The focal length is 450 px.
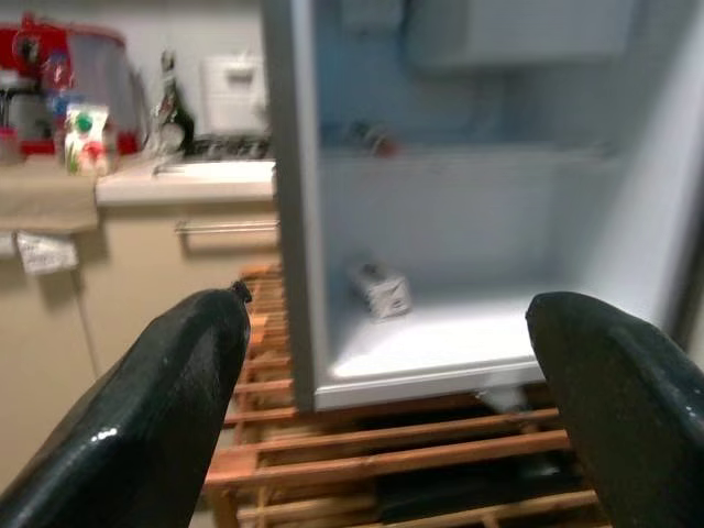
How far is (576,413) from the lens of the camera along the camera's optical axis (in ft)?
0.273

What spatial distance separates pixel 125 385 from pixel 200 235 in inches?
28.82

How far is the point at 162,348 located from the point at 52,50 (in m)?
1.074

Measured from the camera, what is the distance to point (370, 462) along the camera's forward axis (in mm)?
395

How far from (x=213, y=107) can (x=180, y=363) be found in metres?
0.993

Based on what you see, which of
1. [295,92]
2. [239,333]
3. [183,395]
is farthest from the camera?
[295,92]

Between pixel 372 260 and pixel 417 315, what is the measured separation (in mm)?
85

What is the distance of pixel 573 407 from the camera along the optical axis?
0.277ft

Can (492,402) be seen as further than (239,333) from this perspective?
Yes

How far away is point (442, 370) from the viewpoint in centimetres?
43.4

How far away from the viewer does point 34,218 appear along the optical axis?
689 mm

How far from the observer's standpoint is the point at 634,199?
469 millimetres

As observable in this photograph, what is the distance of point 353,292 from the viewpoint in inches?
21.27

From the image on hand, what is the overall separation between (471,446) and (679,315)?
0.242 m

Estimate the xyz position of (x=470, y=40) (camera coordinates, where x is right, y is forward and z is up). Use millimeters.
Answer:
(110, 427, 216)

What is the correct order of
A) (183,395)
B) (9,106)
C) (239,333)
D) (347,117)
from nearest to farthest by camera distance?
(183,395) < (239,333) < (347,117) < (9,106)

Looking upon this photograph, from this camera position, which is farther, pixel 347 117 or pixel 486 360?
pixel 347 117

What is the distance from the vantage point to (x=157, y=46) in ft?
3.164

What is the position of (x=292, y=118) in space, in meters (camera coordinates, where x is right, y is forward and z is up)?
(-0.045, 0.309, 0.101)

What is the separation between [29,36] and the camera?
0.858 meters

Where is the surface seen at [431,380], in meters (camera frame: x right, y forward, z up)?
(0.072, 0.423, -0.111)

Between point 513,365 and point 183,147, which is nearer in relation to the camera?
point 513,365

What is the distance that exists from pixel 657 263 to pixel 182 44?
98.7cm
